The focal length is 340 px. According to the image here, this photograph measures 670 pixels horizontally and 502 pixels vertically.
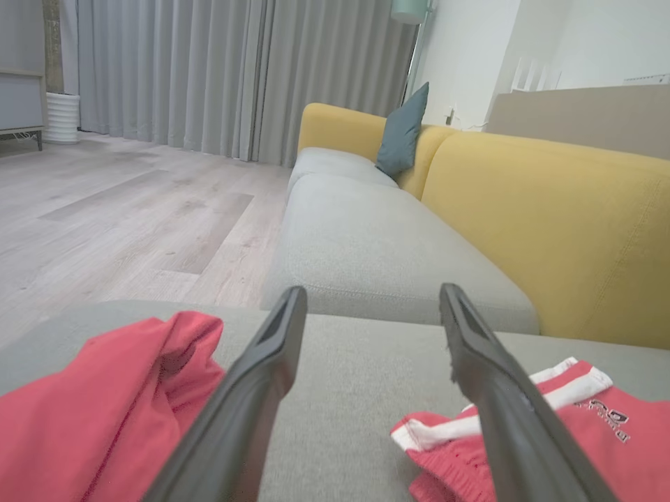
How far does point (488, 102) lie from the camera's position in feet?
5.690

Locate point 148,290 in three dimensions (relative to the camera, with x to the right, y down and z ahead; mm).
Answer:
(-579, 125, 1115)

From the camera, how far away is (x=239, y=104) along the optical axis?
344.4cm

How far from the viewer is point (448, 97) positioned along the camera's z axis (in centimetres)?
230.5

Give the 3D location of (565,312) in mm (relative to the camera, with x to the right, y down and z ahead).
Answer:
(482, 129, 658)

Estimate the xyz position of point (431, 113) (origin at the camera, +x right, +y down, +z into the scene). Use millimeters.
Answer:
(749, -1060, 2607)

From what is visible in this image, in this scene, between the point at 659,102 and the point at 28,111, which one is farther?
the point at 28,111

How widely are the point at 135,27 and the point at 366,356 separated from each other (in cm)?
393.2

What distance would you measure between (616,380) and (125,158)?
311.6cm

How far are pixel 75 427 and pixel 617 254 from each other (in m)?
0.773

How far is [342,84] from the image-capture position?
3445 millimetres

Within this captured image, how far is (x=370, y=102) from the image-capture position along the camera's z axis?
3515 millimetres

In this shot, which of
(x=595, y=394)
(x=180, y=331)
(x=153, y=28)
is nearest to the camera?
(x=180, y=331)

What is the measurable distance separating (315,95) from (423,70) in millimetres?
1079

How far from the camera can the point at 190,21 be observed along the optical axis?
318.6cm

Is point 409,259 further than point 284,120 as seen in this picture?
No

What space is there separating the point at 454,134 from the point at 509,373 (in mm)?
1674

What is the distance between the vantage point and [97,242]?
4.439 ft

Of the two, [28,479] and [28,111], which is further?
[28,111]

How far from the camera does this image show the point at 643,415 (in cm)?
29.7

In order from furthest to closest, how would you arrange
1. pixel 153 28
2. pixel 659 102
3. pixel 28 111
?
pixel 153 28 > pixel 28 111 > pixel 659 102

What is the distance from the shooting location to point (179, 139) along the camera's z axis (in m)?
3.516

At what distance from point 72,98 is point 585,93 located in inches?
130.71
